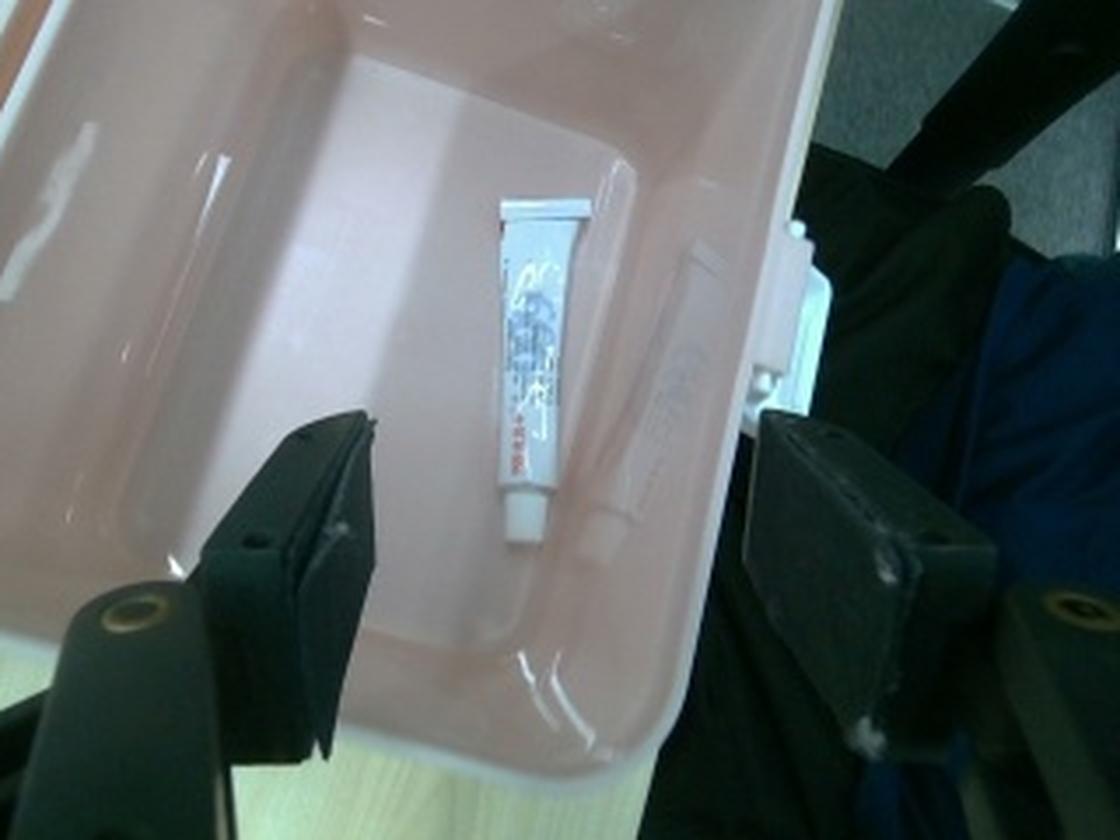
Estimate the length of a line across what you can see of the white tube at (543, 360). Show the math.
True size ≈ 12.7 cm
Edge pixels: (541, 541), (546, 201)
Size in the image = √((546 − 541)² + (541 − 201)²) = 340 px
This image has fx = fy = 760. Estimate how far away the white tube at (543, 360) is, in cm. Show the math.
Distance from the camera = focal length × true size ÷ size in the image = 760 × 12.7 ÷ 340 = 28.4 cm
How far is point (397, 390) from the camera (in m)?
0.276
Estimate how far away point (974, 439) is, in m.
0.350
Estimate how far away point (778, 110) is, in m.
0.186
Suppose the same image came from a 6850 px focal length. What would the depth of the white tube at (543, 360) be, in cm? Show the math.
Distance from the camera = focal length × true size ÷ size in the image = 6850 × 12.7 ÷ 340 = 255.9 cm
